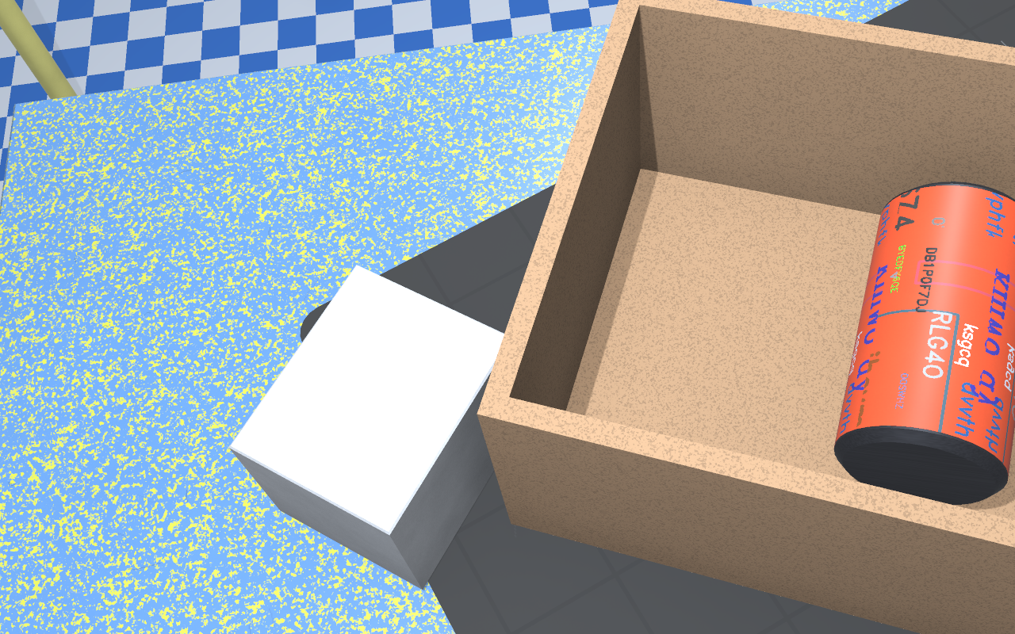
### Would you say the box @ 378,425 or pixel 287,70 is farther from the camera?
pixel 287,70

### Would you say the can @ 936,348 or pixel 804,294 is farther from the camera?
pixel 804,294

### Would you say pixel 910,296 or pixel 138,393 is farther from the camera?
pixel 138,393

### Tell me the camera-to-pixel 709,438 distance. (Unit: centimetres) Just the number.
52.8

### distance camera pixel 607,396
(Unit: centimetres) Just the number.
54.3

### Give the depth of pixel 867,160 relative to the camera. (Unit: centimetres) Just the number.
53.9

